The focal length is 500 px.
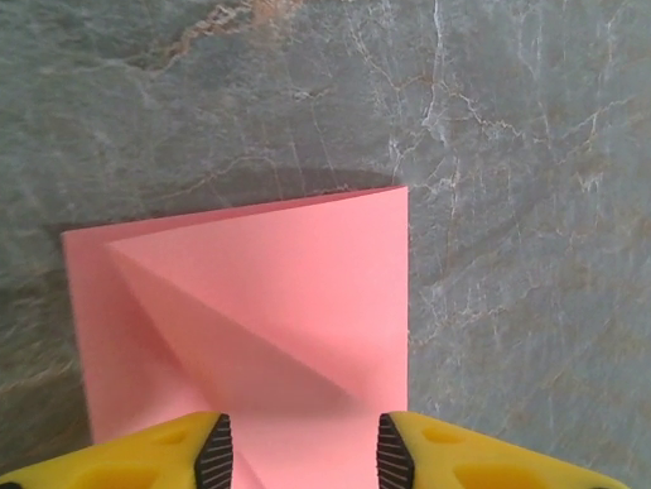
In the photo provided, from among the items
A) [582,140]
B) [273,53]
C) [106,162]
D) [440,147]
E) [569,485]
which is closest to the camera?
[569,485]

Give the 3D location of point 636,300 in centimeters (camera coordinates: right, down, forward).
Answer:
(20.5, 3.7, 33.6)

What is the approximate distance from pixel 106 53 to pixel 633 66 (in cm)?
28.9

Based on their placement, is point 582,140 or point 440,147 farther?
point 582,140

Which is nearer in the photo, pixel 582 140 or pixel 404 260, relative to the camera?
pixel 404 260

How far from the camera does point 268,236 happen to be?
0.11m

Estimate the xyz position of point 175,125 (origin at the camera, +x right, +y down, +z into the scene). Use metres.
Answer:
(-0.029, -0.023, 0.095)

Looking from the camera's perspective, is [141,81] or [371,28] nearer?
[141,81]

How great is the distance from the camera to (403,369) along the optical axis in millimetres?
157

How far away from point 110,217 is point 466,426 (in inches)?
6.21

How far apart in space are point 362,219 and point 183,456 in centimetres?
8.0

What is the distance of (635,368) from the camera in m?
0.35

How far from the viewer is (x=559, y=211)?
0.23m

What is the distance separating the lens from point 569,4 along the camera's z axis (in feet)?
0.70

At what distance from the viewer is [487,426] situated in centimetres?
20.5

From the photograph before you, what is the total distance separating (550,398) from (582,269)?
0.07 m

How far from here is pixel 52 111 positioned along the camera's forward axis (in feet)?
0.26

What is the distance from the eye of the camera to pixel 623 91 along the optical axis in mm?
271

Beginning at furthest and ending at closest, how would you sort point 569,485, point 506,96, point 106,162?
point 506,96, point 106,162, point 569,485

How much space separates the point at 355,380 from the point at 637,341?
29.5 centimetres

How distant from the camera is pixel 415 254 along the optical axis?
15.6 centimetres

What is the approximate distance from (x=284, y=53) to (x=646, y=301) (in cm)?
34.5

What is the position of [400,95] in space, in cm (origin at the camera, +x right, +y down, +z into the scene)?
(2.1, -4.2, 14.2)
